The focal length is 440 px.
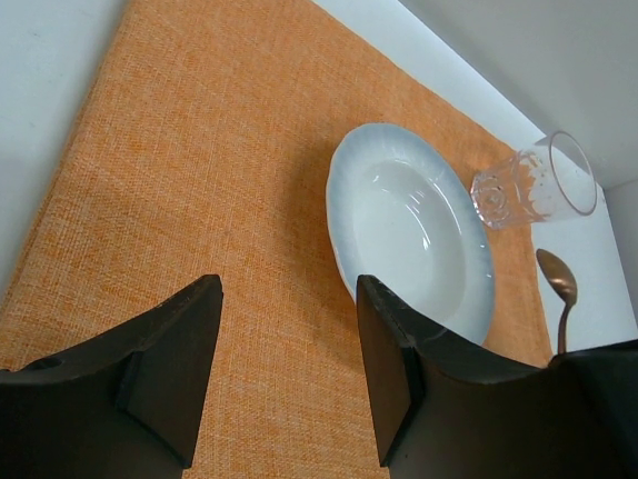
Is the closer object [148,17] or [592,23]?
[148,17]

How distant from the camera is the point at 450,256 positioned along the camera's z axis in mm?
362

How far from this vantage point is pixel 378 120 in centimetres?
38.3

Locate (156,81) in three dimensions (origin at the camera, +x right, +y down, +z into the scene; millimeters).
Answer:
(-94, -91, 247)

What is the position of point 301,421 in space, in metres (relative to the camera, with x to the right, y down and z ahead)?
(-0.010, 0.102, 0.244)

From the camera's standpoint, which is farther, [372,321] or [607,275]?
[607,275]

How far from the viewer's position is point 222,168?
0.868ft

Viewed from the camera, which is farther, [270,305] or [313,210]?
[313,210]

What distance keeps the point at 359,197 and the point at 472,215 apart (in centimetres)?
11.9

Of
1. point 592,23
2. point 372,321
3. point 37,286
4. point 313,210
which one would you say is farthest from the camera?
point 592,23

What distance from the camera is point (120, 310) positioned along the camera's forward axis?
19.8 cm

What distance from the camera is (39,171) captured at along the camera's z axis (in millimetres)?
203

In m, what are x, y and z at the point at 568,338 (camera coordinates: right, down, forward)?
(0.296, 0.117, 0.517)

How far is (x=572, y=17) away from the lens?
52.8cm

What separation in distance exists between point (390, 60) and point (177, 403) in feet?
1.389

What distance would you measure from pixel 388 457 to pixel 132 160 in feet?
0.625

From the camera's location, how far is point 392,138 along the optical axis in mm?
334

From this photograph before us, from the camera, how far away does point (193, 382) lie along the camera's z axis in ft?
0.375

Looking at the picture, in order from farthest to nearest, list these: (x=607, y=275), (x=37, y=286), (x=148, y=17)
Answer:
(x=607, y=275) > (x=148, y=17) > (x=37, y=286)

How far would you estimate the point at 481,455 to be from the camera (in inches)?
2.24

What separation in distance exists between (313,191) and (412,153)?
0.095 meters

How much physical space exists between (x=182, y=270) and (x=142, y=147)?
70mm

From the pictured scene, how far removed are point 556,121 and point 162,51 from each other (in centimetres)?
64.4
